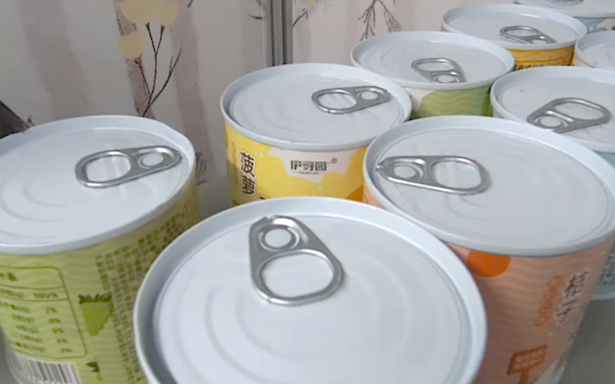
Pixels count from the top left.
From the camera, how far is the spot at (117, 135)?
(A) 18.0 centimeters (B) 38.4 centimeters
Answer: (A)
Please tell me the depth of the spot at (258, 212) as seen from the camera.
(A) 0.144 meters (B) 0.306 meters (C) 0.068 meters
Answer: (A)
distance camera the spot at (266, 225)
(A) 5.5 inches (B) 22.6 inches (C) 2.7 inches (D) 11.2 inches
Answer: (A)
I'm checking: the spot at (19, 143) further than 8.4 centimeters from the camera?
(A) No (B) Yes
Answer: (B)
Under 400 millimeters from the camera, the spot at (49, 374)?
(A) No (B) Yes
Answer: (B)
